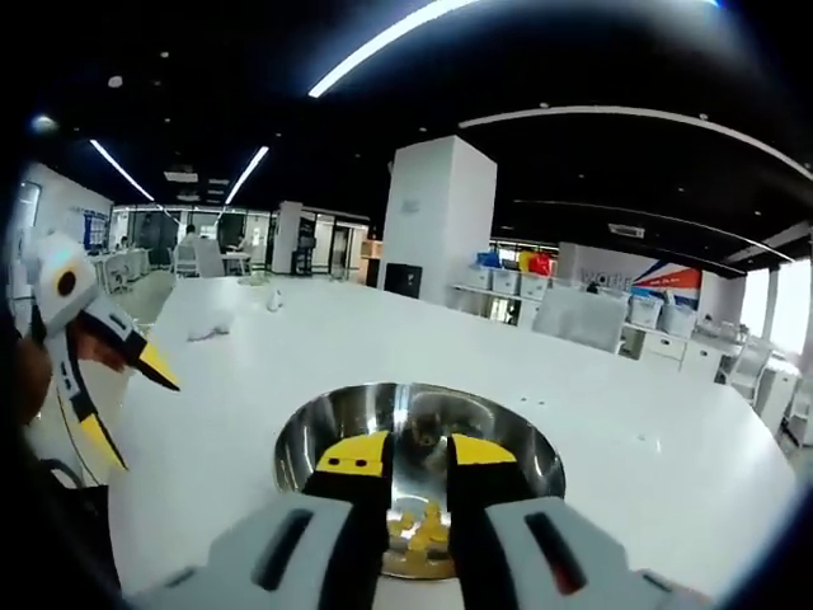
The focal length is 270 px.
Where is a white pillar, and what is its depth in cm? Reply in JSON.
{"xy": [445, 181], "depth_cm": 287.7}
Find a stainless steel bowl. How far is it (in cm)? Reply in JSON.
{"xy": [422, 413], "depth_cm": 23.0}
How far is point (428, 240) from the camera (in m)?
3.043
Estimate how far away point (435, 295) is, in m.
2.994
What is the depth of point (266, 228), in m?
5.932
